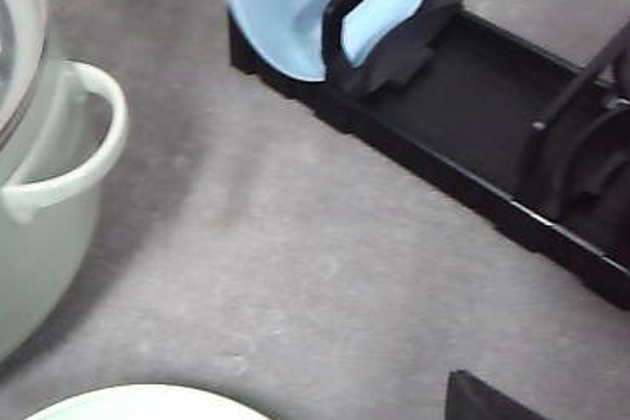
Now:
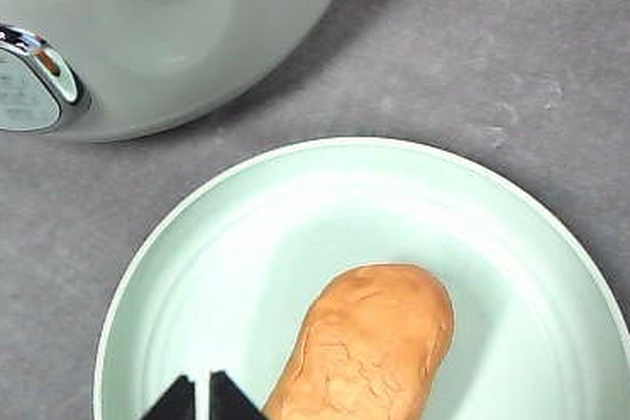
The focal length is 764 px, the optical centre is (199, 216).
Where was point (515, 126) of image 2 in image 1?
[254, 353]
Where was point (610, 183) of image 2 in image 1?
[337, 395]
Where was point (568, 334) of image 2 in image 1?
out of view
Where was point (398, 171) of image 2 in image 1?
[159, 413]
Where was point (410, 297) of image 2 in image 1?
out of view
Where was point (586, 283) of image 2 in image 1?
out of view
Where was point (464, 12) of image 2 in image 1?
[198, 258]
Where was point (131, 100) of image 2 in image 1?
out of view
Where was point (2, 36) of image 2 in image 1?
out of view
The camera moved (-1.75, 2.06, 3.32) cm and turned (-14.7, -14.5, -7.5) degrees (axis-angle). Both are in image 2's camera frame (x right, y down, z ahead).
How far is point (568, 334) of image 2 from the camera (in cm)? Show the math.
Same point in image 1: out of view, so can't triangulate
Depth by eye ≈ 29.3 cm
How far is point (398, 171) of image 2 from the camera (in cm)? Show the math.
Same point in image 1: (159, 413)
Lens distortion: small
Without the rotation = (159, 413) rotated by (14.7, 14.5, 7.5) degrees = (341, 220)
Parallax in x = 341 - 398 = -57 px
Pixels from centre = 341 - 199 = 142 px
Depth = (focal length × move right - pixels from centre × move ahead) / parallax = (764 × (-1.75) - 142 × 3.32) / (-57) = (-1337 - 471.44) / (-57) = -1808.44 / (-57) = 31.7 cm
